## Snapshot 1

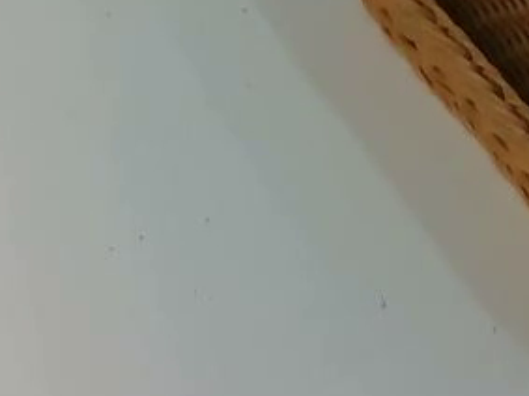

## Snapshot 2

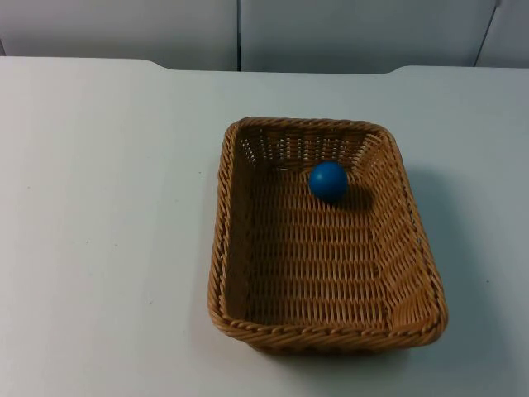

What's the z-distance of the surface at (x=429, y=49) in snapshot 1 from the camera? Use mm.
543
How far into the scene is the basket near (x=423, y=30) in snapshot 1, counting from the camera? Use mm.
534
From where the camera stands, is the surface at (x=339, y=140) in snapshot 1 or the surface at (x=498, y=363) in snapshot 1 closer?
surface at (x=498, y=363) in snapshot 1
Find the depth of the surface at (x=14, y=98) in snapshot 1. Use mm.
567
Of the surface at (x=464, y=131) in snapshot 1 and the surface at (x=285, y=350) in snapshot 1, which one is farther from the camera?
surface at (x=464, y=131) in snapshot 1
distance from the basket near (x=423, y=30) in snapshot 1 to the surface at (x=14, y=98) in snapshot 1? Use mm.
203
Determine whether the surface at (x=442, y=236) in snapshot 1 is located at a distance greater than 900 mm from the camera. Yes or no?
No
